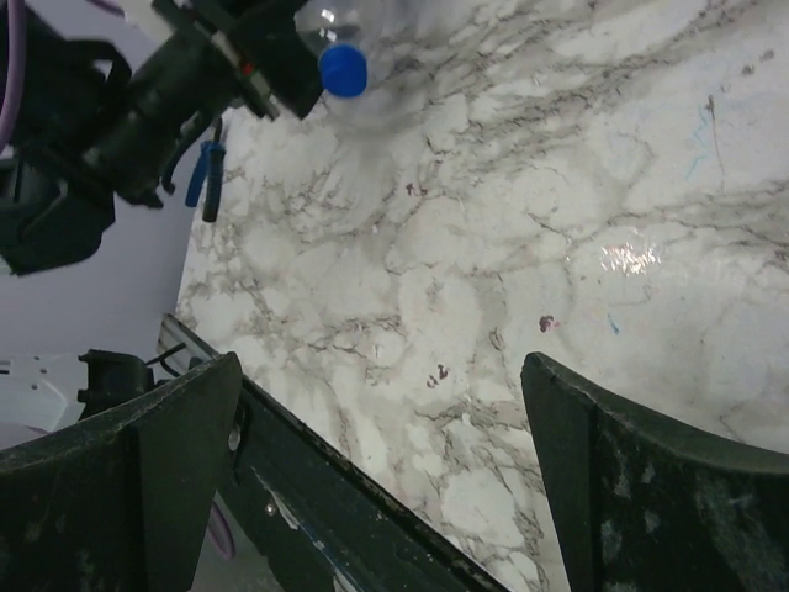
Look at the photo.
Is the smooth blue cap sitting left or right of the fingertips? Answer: left
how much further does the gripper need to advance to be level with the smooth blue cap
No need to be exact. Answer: 224mm
